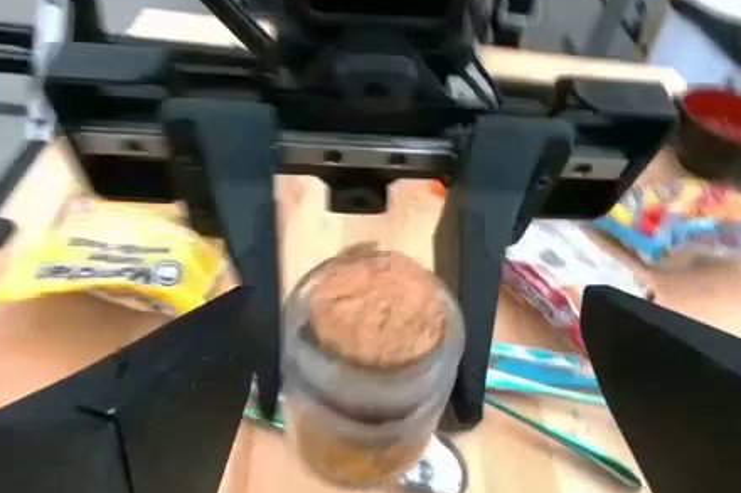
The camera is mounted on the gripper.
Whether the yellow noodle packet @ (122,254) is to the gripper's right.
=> no
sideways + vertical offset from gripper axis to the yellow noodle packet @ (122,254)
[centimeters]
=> Go 17.3 cm left and 9.7 cm down.
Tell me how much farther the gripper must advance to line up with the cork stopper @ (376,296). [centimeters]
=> Close to 1.0 cm.
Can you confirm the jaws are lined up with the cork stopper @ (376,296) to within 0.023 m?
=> yes
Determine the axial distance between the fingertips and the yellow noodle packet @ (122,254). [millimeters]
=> 231 mm ahead.
